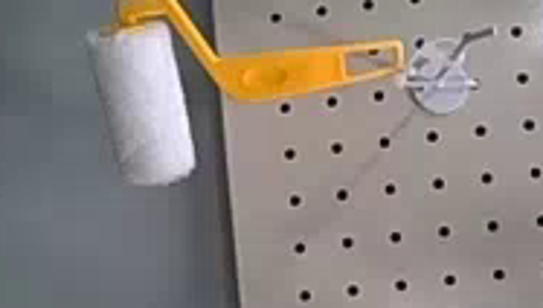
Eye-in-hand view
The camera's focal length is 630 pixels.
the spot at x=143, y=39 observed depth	313 mm
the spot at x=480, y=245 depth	363 mm
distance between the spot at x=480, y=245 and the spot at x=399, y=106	97 mm
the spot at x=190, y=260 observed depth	412 mm
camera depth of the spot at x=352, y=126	387 mm
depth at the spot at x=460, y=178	373 mm
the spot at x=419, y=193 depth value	374 mm
